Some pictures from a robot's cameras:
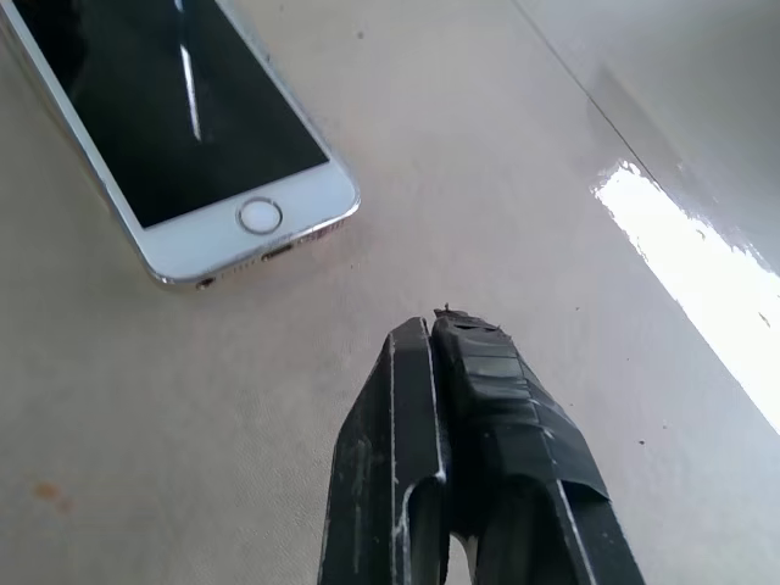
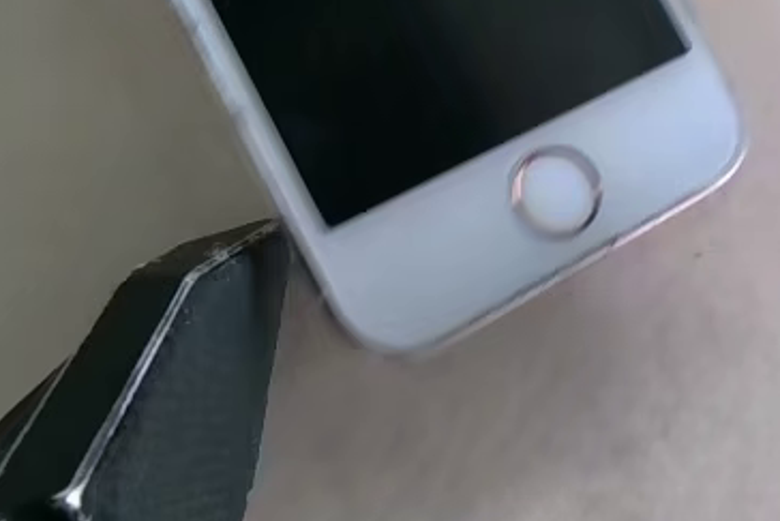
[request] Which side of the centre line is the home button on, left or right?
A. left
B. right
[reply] B
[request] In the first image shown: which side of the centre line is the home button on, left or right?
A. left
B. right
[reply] A
